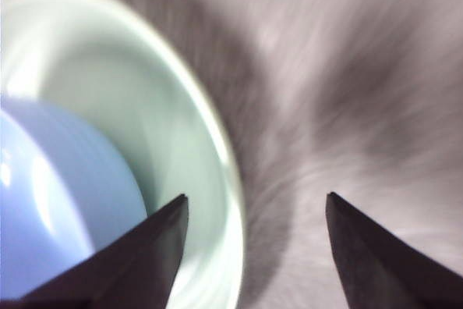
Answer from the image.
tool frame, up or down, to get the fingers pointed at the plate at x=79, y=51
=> up
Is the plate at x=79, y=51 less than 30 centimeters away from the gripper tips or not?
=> yes
